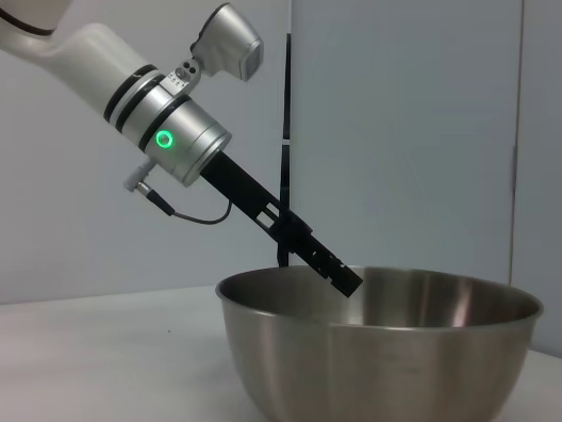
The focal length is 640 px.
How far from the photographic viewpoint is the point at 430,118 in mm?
768

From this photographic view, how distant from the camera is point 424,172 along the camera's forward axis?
78.0 centimetres

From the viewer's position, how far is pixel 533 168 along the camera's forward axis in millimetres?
651

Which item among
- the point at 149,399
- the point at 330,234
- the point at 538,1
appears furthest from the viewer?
the point at 330,234

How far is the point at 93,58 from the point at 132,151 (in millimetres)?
429

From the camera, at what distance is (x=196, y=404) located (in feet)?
1.648

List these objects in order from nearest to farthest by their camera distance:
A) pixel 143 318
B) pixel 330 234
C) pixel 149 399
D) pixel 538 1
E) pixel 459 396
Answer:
pixel 459 396 < pixel 149 399 < pixel 538 1 < pixel 143 318 < pixel 330 234

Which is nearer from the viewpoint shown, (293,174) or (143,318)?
(143,318)

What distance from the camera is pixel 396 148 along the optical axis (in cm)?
81.8

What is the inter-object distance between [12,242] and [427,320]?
55.1 cm

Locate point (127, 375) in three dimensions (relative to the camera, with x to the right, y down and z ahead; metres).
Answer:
(-0.131, 0.141, 0.564)

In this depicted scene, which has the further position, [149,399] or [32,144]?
[32,144]

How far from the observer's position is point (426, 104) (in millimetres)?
772

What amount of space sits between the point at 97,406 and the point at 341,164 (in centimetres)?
52.3

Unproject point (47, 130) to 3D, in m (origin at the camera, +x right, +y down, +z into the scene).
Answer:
(-0.299, -0.104, 0.847)

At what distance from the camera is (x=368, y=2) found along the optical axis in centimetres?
85.6

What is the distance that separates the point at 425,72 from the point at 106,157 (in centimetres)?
43.7

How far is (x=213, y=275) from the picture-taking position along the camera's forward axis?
3.256 ft

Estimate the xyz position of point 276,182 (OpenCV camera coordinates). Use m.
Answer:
(-0.008, -0.045, 1.023)

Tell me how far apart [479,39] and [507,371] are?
431 millimetres

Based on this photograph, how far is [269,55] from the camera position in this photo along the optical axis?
0.998 m

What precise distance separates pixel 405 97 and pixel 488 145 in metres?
0.147
